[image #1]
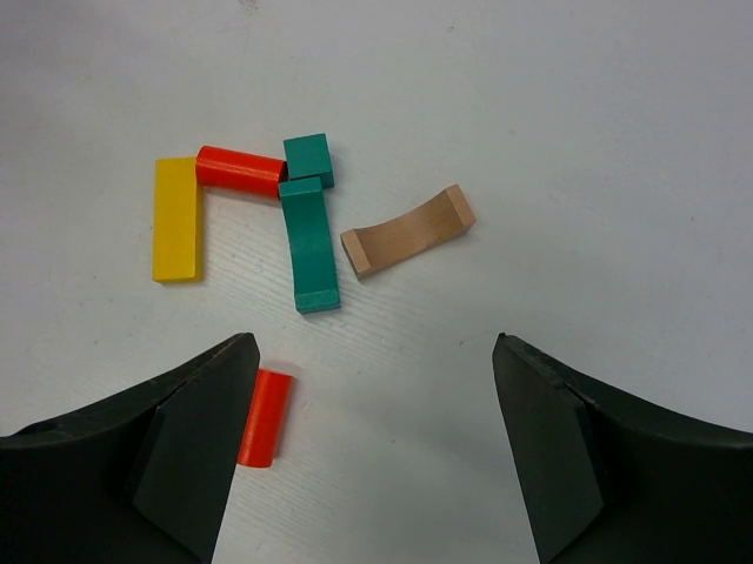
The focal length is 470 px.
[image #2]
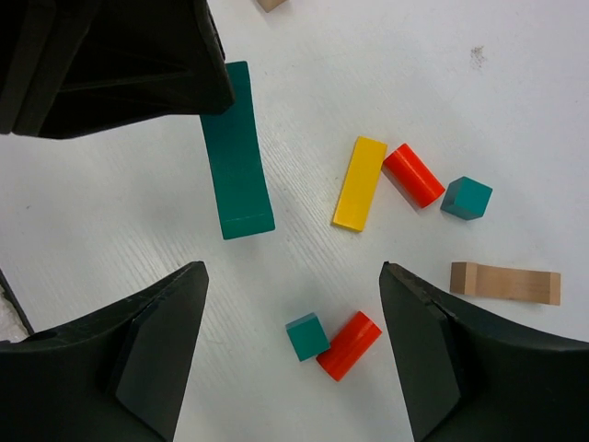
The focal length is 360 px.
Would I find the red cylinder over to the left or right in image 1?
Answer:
left
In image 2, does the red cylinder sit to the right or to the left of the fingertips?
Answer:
right
